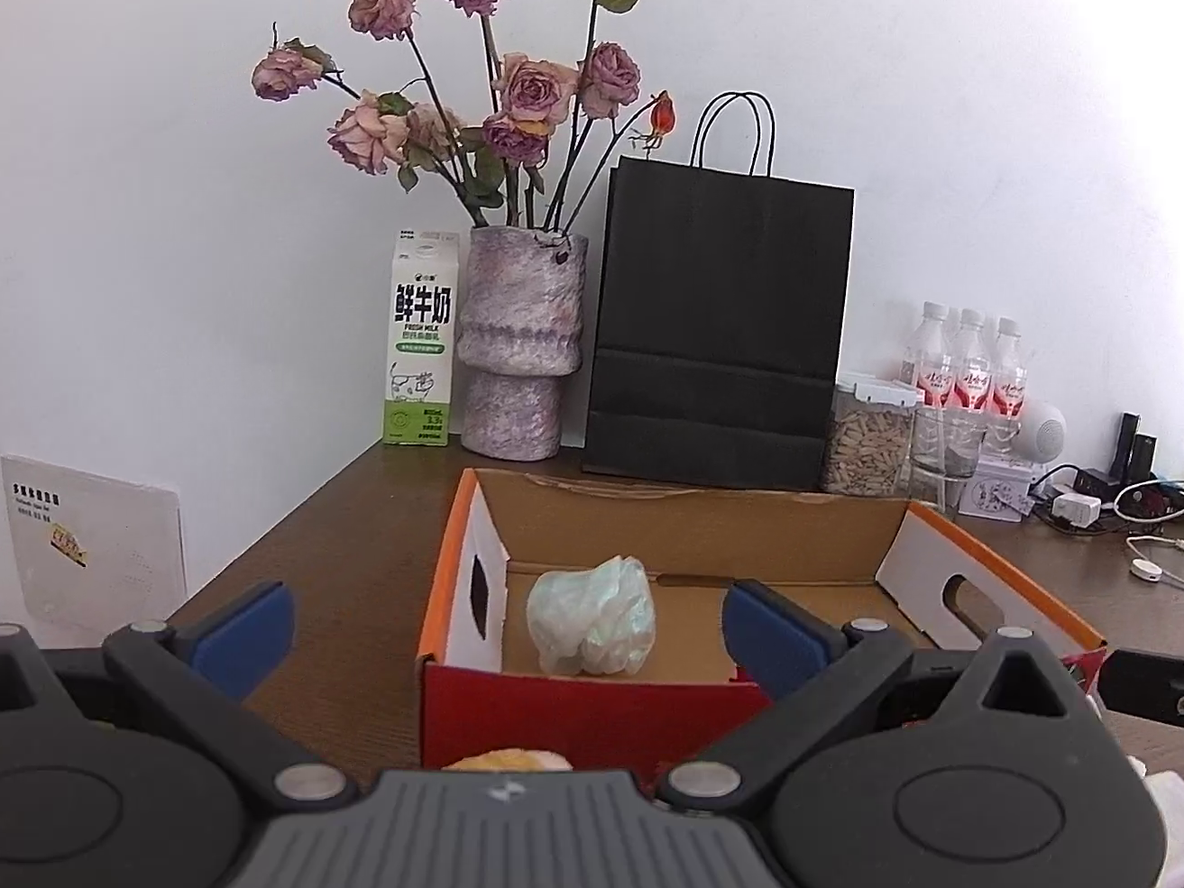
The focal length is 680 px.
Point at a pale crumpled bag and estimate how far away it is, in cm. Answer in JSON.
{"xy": [591, 615], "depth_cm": 31.1}
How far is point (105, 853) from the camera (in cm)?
4.2
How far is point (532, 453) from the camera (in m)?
0.725
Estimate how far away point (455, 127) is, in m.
0.655
